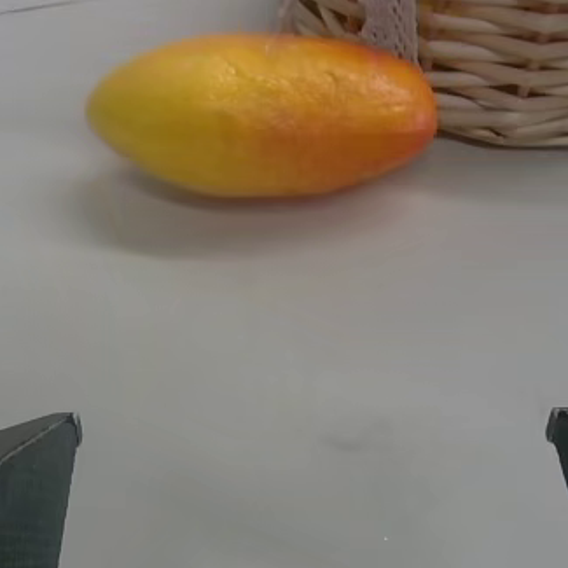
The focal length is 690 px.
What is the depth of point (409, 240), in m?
0.213
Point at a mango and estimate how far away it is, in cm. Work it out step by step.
Pixel: (263, 112)
Opposite edges: (88, 117), (436, 117)
Apparent size = 436 - 88 = 348 px
Physical size ~ 11.2 cm
Distance = focal length * physical size / apparent size = 690 * 11.2 / 348 = 22.2 cm
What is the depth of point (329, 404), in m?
0.175
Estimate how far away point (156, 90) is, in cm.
20.9
